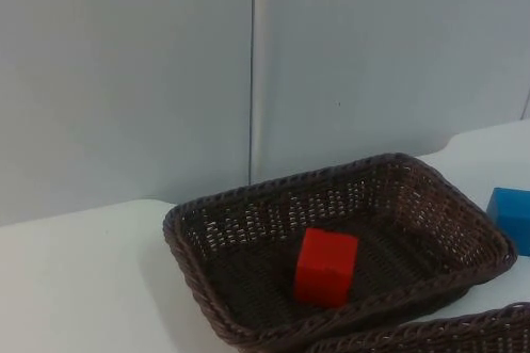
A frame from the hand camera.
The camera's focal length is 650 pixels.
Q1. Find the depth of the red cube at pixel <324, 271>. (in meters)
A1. 0.56 m

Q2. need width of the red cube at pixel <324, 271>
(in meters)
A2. 0.05 m

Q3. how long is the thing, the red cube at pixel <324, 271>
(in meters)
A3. 0.07 m

